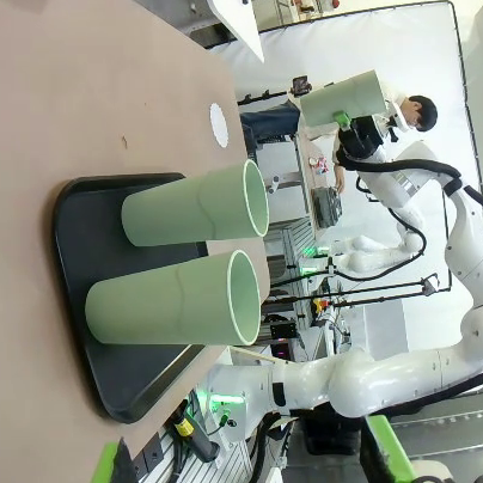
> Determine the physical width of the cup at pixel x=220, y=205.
67 millimeters
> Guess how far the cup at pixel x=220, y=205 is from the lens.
422 millimeters
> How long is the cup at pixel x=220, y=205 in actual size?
164 millimeters
